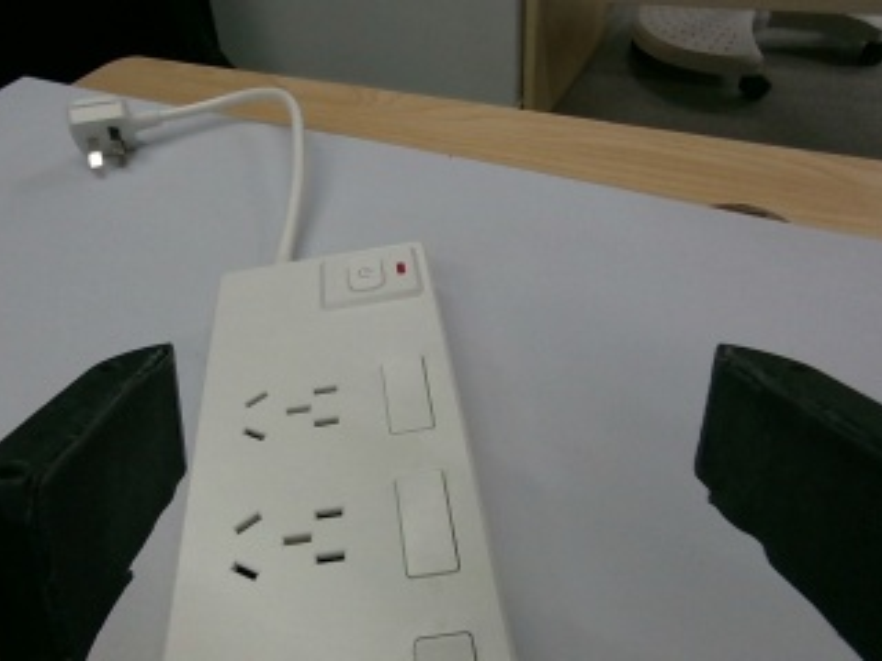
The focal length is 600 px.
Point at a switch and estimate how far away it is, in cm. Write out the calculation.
Location: (420, 488)
Endpoints: (417, 476), (434, 573)
Size in pixels = √((434 − 417)² + (573 − 476)²) = 98 px
True size ≈ 2.7 cm
Distance = focal length × true size ÷ size in pixels = 600 × 2.7 ÷ 98 = 16.5 cm
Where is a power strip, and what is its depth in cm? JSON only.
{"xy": [334, 557], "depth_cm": 15.7}
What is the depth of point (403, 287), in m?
0.222
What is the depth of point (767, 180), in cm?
30.7
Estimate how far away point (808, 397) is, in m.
0.076
